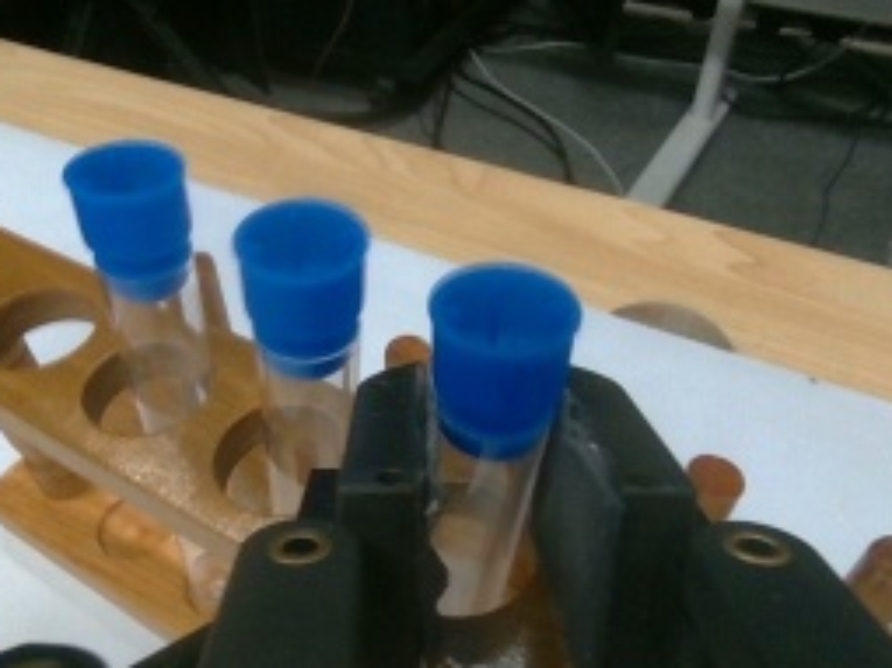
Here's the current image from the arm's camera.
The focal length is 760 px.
Please estimate the real-world length of the blue cap at pixel 505,309, taking its longest visible dimension. (in cm)
Answer:
1.9
the blue cap at pixel 505,309 how wide
(in cm)
Answer:
1.2
Out of the blue cap at pixel 505,309 and the test tube at pixel 302,239, which one is the farther away?
Answer:
test tube
